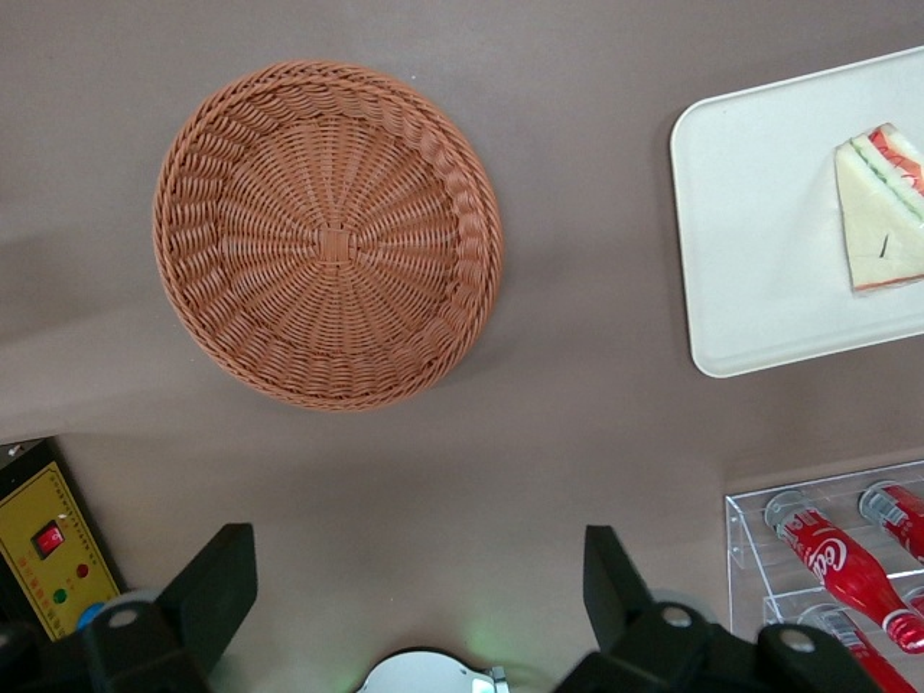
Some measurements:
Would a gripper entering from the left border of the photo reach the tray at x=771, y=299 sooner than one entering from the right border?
No
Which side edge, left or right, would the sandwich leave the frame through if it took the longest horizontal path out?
Left
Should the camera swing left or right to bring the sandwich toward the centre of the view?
Right
